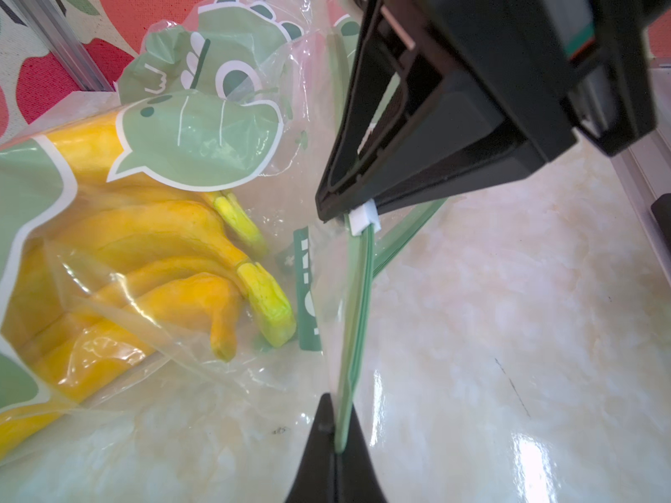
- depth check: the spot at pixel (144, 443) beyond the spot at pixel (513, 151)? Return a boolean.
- True
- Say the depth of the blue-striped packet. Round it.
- Not in this picture
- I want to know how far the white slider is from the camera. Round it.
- 10 cm
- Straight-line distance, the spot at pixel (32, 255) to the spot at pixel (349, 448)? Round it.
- 16 cm
